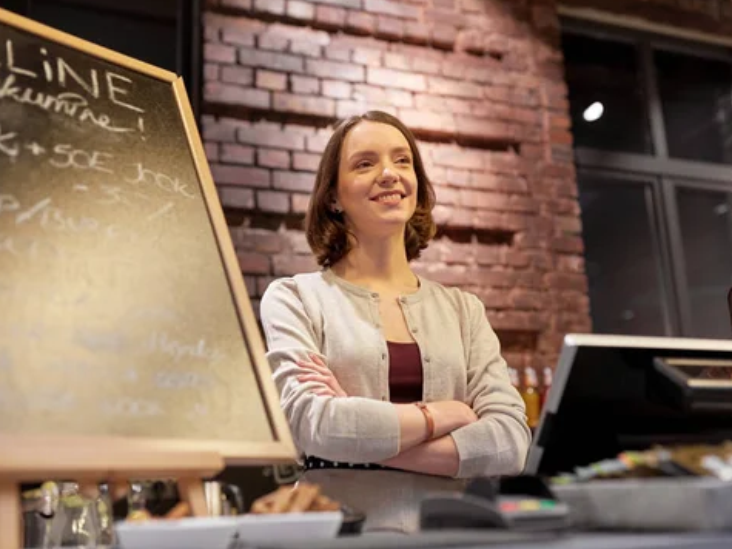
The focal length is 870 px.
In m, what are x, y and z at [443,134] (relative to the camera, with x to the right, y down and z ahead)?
(0.31, -0.56, 3.52)

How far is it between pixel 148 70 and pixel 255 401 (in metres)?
0.59

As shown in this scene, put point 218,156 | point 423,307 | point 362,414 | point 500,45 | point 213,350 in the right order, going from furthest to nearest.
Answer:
1. point 500,45
2. point 218,156
3. point 423,307
4. point 362,414
5. point 213,350

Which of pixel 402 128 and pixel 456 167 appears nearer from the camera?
pixel 402 128

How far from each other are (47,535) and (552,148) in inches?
107

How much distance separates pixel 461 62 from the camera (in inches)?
143

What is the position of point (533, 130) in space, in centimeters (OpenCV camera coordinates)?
(71, -61, 370)

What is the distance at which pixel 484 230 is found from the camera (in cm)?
349

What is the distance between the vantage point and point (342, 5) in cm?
348

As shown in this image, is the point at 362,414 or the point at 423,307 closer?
the point at 362,414

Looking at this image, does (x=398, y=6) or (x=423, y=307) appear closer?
(x=423, y=307)

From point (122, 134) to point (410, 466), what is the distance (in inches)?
28.4

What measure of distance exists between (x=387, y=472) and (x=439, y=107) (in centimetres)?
227

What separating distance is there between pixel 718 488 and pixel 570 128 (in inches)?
143

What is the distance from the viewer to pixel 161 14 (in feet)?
11.6

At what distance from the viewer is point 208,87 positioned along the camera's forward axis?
3156 mm

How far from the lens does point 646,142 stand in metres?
4.37

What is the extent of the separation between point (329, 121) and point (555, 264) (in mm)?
1089

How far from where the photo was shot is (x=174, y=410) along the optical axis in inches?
40.2

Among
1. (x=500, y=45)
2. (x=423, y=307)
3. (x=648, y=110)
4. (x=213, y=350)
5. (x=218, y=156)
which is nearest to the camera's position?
(x=213, y=350)

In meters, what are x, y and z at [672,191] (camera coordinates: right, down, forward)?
(1.51, -0.41, 4.28)

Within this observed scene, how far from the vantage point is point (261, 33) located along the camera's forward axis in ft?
10.9

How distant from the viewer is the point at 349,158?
5.93ft
